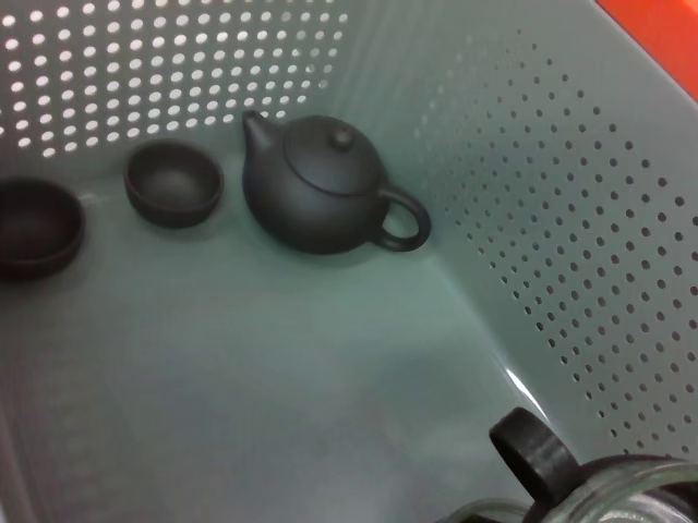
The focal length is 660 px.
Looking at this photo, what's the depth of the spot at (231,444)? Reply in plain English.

The distance from the camera to the spot at (231,444) is 29.1 cm.

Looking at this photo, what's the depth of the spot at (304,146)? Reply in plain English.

The distance from the camera to the spot at (304,146) is 34.1 cm.

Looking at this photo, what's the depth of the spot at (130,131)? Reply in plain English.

The distance from the camera to the spot at (130,131) is 32.7 cm.

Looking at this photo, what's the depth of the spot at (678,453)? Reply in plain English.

The distance from the camera to the spot at (678,453) is 29.7 cm.

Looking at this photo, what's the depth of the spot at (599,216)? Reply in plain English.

The distance from the camera to the spot at (599,216) is 29.3 cm.

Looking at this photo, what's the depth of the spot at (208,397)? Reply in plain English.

The distance from the camera to the spot at (208,397) is 30.0 cm.

